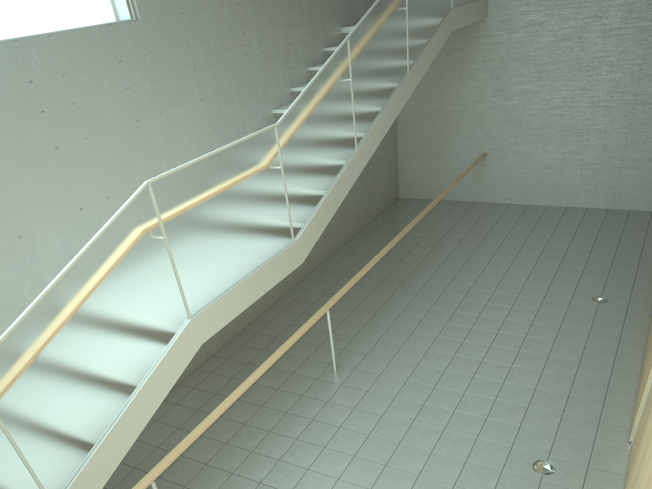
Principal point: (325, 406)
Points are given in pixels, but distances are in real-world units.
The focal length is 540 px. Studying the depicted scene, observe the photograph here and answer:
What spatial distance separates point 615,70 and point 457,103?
2.40 metres

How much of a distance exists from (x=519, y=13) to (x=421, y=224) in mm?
3284

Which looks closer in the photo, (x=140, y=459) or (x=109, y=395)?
(x=109, y=395)

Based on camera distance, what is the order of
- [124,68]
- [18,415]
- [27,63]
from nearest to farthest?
[18,415]
[27,63]
[124,68]

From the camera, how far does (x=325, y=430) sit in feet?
17.9

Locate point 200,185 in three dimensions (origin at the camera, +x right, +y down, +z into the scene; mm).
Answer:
(-905, -1598, 3915)

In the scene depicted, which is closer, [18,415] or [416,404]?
[18,415]

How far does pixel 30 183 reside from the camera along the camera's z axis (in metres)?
4.38

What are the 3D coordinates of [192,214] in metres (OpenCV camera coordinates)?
(-0.96, -1.38, 3.91)

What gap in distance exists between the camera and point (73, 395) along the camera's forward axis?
3.37m

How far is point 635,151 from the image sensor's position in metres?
8.45

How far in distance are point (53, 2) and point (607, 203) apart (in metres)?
8.36

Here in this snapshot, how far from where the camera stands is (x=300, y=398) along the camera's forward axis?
591 centimetres

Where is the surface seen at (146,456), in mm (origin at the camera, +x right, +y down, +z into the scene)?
(-1805, 508, 5448)

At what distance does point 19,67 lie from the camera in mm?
4116

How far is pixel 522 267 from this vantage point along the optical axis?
7780 mm

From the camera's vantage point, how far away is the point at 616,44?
780 centimetres

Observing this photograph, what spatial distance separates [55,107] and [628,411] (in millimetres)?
5717

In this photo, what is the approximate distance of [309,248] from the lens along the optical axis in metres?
5.35

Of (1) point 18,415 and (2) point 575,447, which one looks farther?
(2) point 575,447

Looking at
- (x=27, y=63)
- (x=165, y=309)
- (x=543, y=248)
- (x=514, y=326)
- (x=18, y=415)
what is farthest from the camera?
(x=543, y=248)

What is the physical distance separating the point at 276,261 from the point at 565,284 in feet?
14.2

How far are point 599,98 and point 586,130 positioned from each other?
0.46 meters
